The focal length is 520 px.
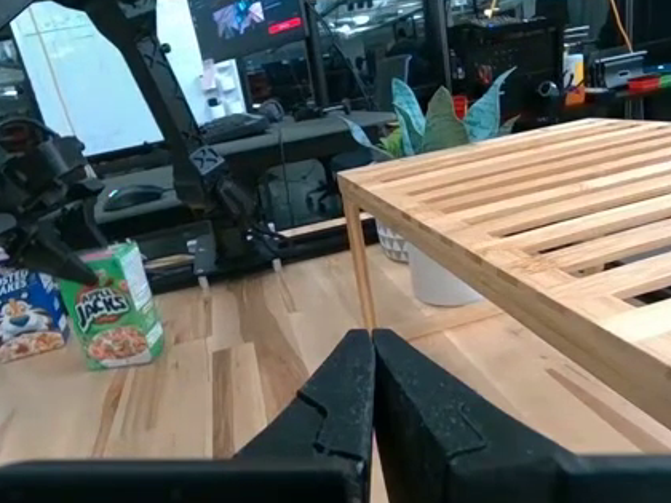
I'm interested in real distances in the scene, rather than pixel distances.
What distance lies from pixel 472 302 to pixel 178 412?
313 millimetres

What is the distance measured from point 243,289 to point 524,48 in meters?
2.481

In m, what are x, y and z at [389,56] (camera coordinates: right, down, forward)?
(0.338, -1.235, 3.312)

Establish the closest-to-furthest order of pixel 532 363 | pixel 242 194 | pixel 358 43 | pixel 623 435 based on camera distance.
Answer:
pixel 623 435 < pixel 532 363 < pixel 242 194 < pixel 358 43

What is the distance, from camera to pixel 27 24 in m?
3.199

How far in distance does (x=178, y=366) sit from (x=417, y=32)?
10.527 ft

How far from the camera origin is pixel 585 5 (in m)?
3.427

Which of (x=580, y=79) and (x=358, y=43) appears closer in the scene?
(x=580, y=79)

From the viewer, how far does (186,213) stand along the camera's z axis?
1101 mm

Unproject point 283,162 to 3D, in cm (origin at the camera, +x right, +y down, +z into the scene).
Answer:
(-11.8, -20.2, 117.7)

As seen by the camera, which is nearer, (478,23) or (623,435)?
(623,435)

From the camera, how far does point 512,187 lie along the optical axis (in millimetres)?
313

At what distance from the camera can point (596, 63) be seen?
2.753 metres

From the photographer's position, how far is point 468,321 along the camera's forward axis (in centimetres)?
51.6

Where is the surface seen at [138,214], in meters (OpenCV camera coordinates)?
(-0.414, -0.077, 1.080)

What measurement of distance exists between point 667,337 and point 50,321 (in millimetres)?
630

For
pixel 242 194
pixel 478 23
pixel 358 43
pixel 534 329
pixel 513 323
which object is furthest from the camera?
pixel 358 43

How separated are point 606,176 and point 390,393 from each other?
0.898 feet

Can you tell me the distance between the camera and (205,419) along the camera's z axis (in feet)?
1.416

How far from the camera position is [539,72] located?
8.787ft

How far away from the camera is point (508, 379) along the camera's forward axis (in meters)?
0.418

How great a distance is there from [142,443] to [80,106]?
351.5 cm
